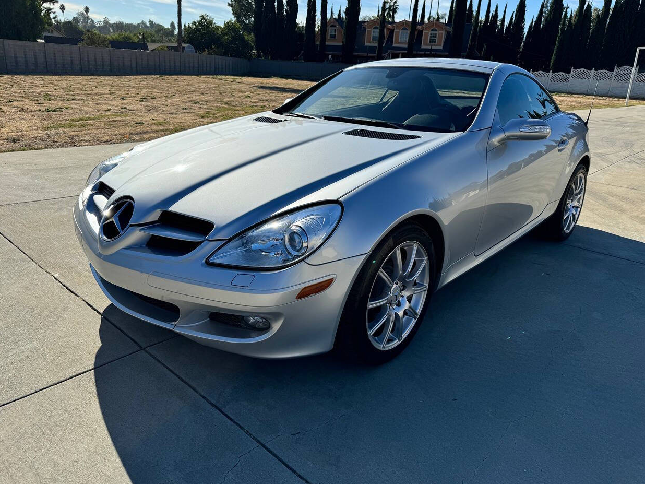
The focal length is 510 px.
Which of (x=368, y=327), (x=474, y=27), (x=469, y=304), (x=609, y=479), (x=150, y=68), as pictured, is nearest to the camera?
(x=609, y=479)

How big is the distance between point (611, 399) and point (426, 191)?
137 cm

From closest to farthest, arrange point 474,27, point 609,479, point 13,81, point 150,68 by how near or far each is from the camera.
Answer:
point 609,479 → point 13,81 → point 150,68 → point 474,27

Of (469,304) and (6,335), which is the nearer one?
(6,335)

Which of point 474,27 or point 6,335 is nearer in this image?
point 6,335

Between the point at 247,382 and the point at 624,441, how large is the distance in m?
1.72

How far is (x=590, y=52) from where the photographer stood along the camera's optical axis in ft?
156

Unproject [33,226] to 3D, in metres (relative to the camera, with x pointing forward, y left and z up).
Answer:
(4.34, 2.47, 0.13)

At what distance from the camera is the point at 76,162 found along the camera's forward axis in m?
6.98

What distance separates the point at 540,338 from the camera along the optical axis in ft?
9.90

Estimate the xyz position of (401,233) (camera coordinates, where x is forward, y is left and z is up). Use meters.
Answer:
(2.43, -0.38, 0.04)

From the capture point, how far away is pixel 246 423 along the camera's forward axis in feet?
7.24

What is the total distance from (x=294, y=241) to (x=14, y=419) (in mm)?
1423

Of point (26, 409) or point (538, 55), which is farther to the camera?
point (538, 55)

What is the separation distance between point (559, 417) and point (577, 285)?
172 cm

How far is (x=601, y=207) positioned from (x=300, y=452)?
534 cm

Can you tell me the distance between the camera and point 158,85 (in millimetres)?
25343

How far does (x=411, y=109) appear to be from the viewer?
136 inches

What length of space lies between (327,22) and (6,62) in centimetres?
4244

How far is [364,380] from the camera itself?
254 cm

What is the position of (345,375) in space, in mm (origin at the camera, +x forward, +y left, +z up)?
(2582, -116, -679)

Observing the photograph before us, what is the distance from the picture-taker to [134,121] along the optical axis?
1189 centimetres

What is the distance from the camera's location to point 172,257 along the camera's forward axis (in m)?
2.22
